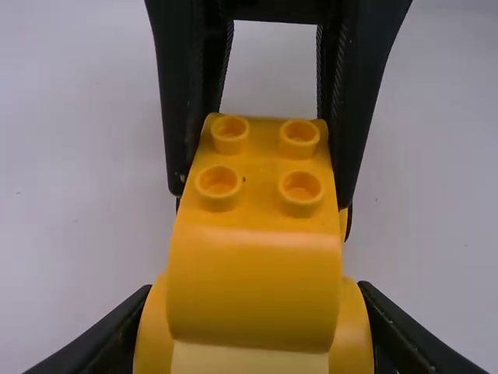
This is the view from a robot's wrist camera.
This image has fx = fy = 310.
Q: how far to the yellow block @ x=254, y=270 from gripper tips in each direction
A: 0.001 m to the left / 0.033 m up / 0.024 m back
